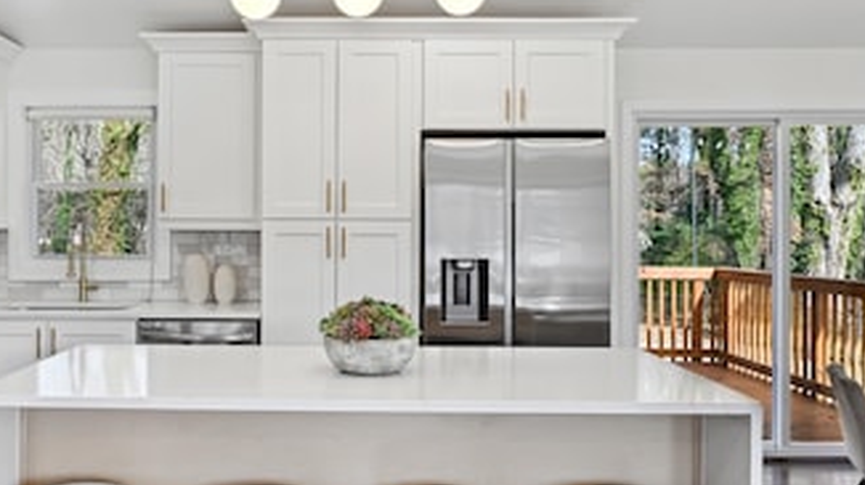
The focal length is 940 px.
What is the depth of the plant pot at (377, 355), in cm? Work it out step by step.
Edges: (324, 349), (418, 348)
Actual span ≈ 26.2 cm
Span in pixels = √((418 - 324)² + (349 - 348)²) = 94 px
Distance = focal length × actual span / span in pixels = 940 × 26.2 / 94 = 262.0 cm
